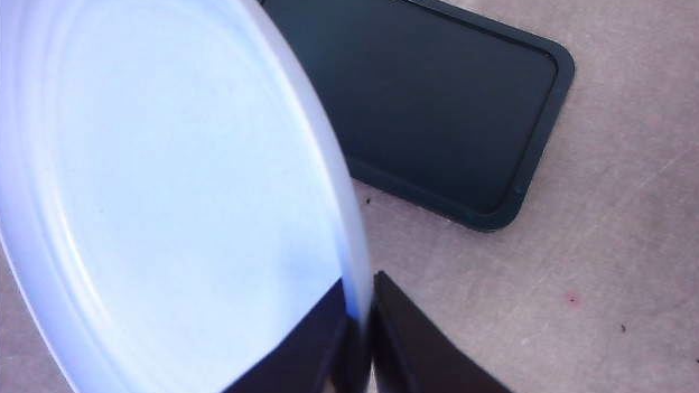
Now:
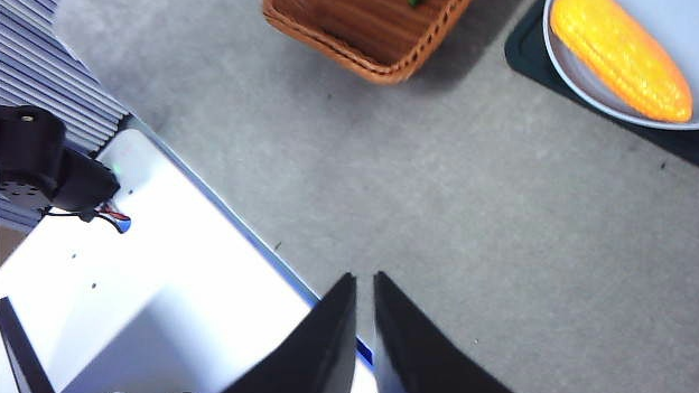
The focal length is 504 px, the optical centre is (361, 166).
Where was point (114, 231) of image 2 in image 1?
out of view
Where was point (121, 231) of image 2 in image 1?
out of view
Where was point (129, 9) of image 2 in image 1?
out of view
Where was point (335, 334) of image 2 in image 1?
on the gripper
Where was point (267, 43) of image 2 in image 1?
out of view
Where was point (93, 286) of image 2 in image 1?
out of view
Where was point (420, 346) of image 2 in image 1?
on the gripper
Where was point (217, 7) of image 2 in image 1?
out of view
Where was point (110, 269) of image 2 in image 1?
out of view
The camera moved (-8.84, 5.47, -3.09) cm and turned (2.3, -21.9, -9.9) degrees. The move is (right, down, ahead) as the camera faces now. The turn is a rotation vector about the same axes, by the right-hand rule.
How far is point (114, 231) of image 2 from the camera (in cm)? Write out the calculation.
Same point in image 1: out of view, so can't triangulate
Depth ~ 55.6 cm
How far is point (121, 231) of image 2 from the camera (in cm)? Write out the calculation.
Same point in image 1: out of view, so can't triangulate
Depth ~ 55.0 cm
